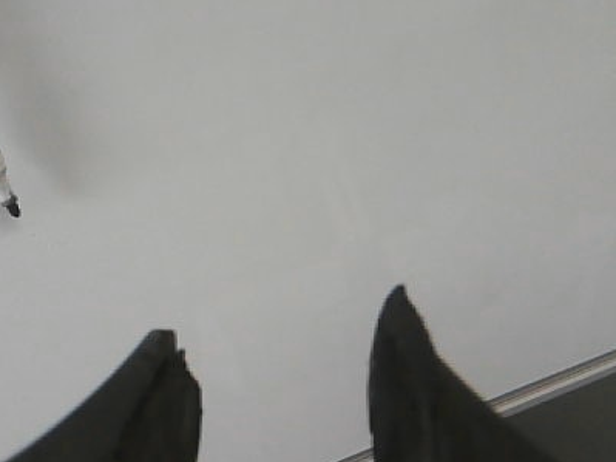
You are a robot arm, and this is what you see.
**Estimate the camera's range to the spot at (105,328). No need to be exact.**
38cm

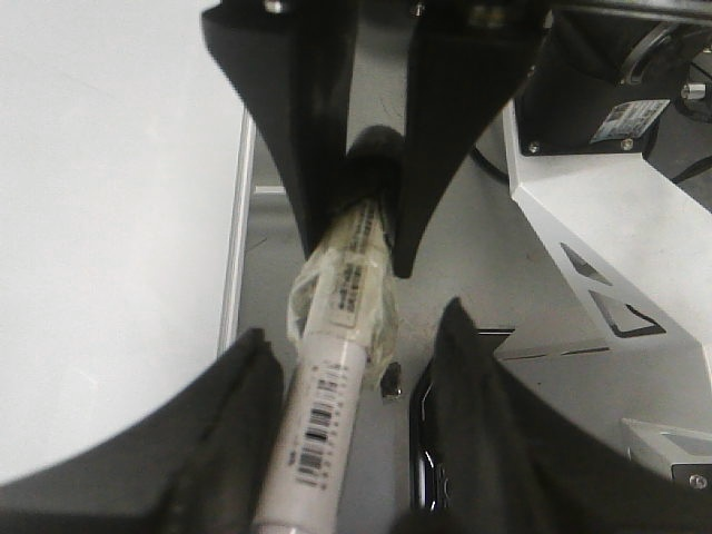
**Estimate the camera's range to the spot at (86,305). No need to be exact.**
36cm

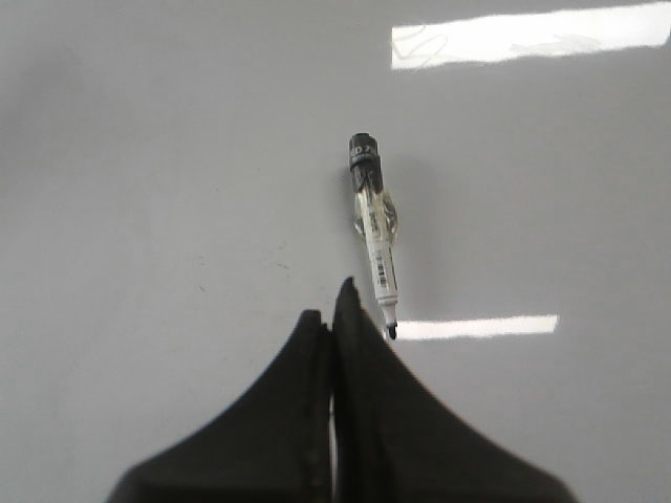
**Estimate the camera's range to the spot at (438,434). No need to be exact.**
7cm

